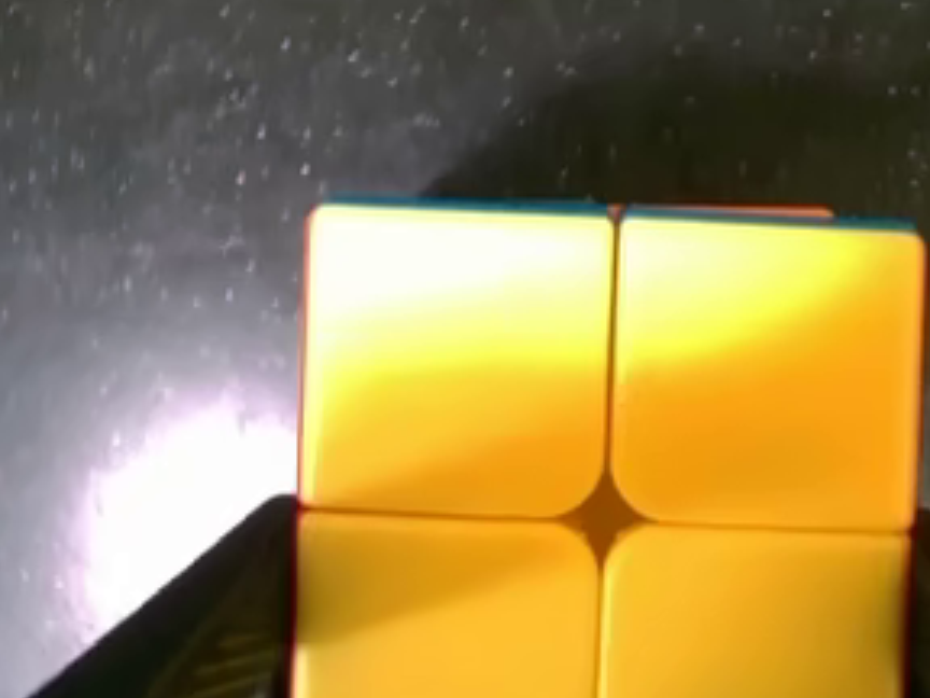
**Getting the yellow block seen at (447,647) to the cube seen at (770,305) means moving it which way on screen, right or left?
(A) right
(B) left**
(A)

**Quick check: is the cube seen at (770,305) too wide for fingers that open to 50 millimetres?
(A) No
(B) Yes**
(A)

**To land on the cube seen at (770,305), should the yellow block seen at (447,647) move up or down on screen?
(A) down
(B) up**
(B)

